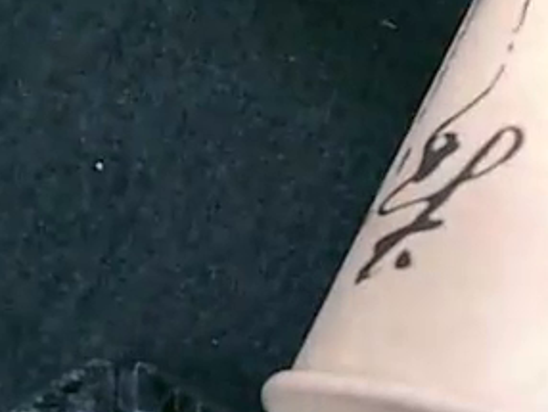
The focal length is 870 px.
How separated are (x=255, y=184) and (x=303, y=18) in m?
0.030

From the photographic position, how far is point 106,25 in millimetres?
137

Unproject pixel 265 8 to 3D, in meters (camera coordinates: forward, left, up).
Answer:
(0.148, 0.002, 0.033)

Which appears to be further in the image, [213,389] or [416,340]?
[213,389]

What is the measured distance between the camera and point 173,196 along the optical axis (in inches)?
5.46

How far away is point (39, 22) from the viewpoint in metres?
0.133

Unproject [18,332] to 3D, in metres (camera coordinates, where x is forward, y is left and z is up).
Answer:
(0.127, 0.038, -0.019)

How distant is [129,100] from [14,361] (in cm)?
4.4

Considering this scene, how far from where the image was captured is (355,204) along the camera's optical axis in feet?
0.494

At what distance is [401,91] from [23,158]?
6.6cm

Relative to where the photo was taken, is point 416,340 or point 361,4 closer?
point 416,340

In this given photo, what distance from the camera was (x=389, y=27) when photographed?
0.513 ft

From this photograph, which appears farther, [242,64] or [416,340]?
[242,64]

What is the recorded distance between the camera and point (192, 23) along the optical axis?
143mm

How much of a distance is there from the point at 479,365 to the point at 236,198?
0.196 feet

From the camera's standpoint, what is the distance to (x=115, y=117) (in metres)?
0.136

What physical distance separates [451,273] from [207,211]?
5.0cm

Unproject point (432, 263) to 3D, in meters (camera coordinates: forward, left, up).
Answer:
(0.104, -0.018, -0.007)

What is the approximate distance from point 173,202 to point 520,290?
0.200 ft

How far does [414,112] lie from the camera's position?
0.156 m

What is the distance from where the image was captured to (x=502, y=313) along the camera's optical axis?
0.312ft
